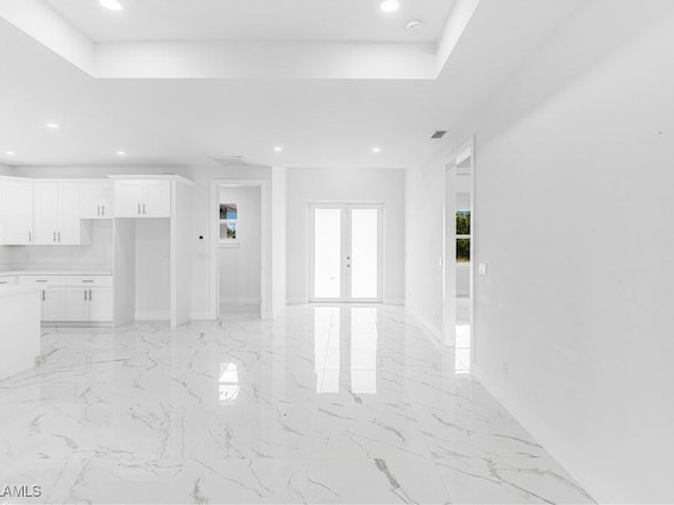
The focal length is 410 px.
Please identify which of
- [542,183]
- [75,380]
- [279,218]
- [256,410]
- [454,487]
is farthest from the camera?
[279,218]

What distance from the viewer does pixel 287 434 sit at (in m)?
2.77

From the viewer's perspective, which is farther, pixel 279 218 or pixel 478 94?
pixel 279 218

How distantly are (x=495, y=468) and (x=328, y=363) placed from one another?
7.74 feet

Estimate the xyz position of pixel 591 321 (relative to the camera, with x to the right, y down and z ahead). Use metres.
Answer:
(1.29, 0.35, 2.08)

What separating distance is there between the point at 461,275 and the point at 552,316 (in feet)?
25.5

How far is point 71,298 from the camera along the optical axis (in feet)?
20.2

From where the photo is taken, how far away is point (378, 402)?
3.35m

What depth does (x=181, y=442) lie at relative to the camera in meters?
2.65

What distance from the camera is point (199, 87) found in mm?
3384

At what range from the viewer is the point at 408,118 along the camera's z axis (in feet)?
13.9

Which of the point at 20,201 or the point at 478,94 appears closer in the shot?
the point at 478,94

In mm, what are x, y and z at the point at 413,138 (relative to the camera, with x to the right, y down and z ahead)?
(939, -1406, 5074)

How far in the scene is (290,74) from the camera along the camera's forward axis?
3.18 metres

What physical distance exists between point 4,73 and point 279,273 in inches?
196

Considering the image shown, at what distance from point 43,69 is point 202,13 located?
52.3 inches

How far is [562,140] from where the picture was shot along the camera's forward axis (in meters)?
2.39

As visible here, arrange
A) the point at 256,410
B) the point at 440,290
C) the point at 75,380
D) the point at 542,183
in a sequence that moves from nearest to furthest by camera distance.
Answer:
1. the point at 542,183
2. the point at 256,410
3. the point at 75,380
4. the point at 440,290

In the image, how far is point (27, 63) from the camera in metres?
2.97

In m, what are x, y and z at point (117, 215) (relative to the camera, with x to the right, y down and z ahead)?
(-3.34, -0.56, 6.27)

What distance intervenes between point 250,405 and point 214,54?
2.75m

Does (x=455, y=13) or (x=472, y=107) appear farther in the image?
(x=472, y=107)

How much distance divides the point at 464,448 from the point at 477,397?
0.96 m
